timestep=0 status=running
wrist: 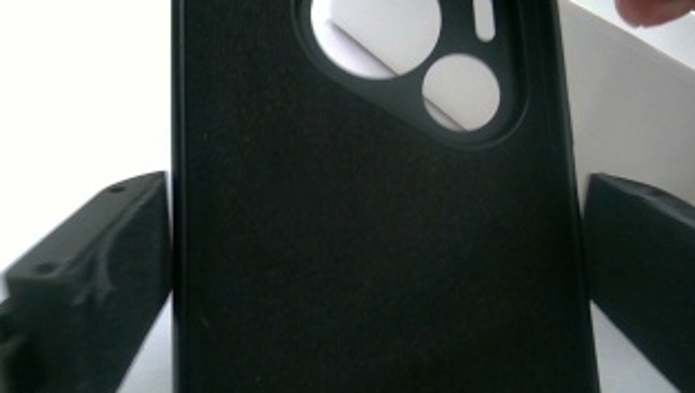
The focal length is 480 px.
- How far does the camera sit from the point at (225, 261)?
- About 8.8 centimeters from the camera.
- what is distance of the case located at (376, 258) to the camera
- The depth is 9.1 centimeters.
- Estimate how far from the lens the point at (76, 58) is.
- It's 25.6 centimeters away.
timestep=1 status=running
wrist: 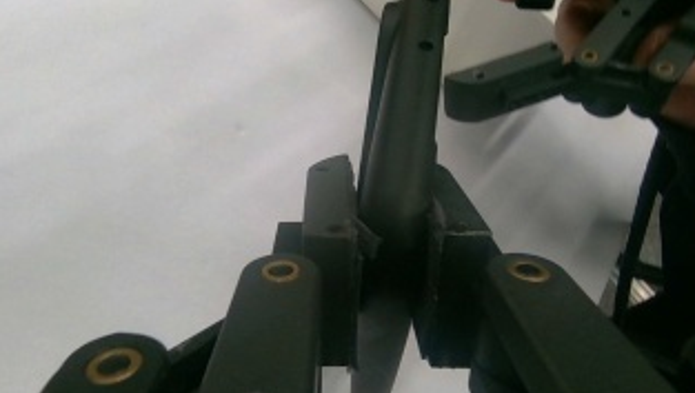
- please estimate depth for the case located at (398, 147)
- The camera is 9.4 centimeters from the case located at (398, 147).
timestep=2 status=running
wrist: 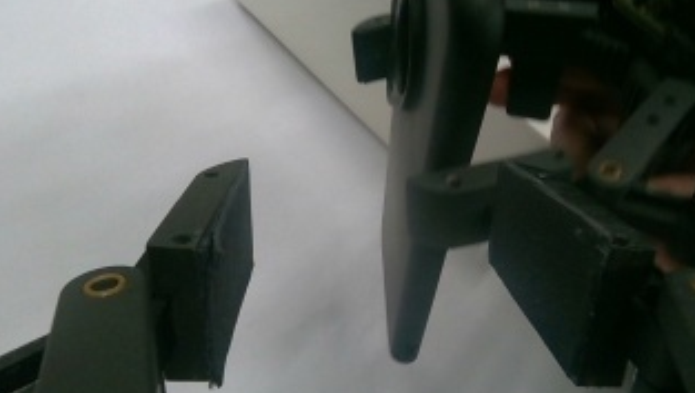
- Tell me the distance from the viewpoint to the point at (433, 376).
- I'd say 27.5 centimeters.
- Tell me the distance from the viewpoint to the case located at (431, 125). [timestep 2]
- About 13.2 centimeters.
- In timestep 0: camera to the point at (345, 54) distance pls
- 33.7 centimeters.
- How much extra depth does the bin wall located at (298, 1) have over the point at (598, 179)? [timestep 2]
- It's 22.6 centimeters farther away.
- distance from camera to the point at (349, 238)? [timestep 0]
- Roughly 9.2 centimeters from the viewpoint.
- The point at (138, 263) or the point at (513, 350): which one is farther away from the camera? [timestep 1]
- I think the point at (138, 263).
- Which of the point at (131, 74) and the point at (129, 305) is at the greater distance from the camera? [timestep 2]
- Probably the point at (131, 74).
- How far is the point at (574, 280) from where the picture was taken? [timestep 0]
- It's 9.4 centimeters away.
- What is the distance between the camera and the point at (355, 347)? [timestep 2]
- Depth: 26.3 centimeters.
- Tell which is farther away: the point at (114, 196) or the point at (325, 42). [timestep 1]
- The point at (325, 42) sits farther back.
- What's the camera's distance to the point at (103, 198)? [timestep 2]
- It's 24.7 centimeters away.
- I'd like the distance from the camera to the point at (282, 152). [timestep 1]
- Looks like 28.2 centimeters.
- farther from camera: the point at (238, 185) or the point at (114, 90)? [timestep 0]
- The point at (114, 90) sits farther back.
